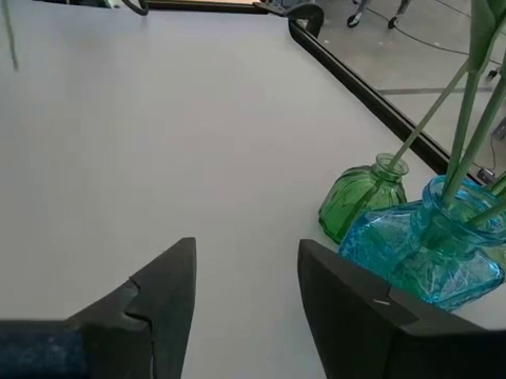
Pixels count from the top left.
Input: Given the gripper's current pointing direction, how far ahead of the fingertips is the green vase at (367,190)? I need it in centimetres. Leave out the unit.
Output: 16.8
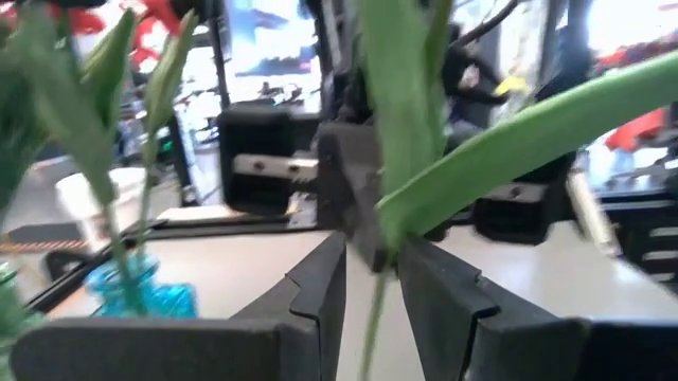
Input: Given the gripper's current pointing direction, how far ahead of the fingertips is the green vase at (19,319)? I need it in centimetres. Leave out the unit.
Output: 11.4
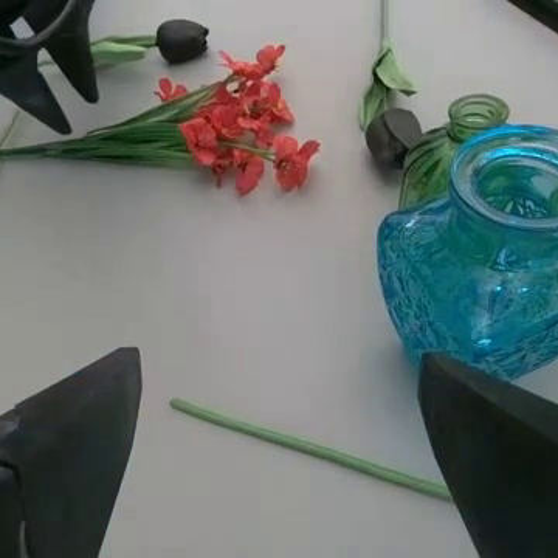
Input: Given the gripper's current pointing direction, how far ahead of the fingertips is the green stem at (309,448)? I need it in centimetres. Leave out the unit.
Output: 10.5
